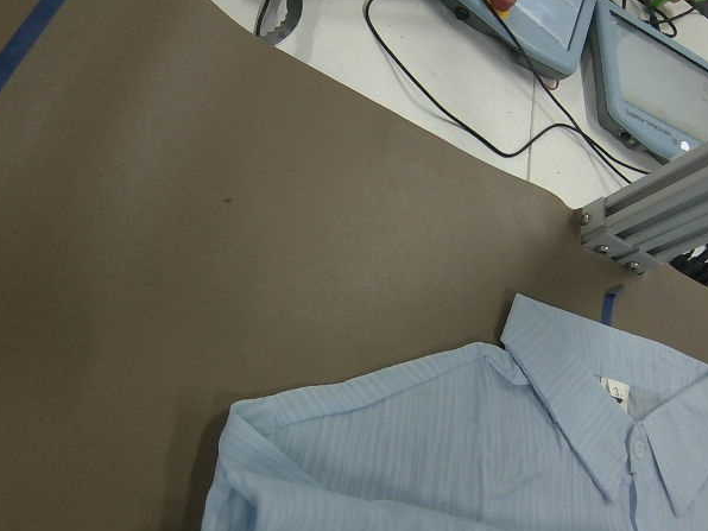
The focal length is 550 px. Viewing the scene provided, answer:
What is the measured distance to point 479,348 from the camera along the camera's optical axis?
0.332m

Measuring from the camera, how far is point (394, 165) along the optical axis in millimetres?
357

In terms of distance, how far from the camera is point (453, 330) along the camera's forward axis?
332 mm

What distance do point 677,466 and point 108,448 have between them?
1.174 feet

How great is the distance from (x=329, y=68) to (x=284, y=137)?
21.3 cm

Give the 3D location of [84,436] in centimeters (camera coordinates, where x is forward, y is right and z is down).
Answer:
(22.7, -11.0, 7.0)

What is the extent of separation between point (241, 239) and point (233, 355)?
62 millimetres

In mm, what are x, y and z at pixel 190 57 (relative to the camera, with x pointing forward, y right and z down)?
(316, -93, -118)

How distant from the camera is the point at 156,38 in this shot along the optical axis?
31.0cm

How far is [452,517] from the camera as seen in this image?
11.13 inches

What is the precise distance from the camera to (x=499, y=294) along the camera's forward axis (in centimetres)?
35.9

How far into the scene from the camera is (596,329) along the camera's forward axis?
15.24 inches

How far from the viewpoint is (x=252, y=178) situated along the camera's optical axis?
0.306 m

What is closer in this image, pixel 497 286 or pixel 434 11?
pixel 497 286

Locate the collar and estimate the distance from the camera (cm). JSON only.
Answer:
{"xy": [600, 429], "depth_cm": 35.3}

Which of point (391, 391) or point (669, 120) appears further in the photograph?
point (669, 120)

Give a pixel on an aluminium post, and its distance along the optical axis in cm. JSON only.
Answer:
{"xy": [659, 210], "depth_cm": 35.9}

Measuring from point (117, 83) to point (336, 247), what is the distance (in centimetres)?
14.4

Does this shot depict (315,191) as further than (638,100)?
No
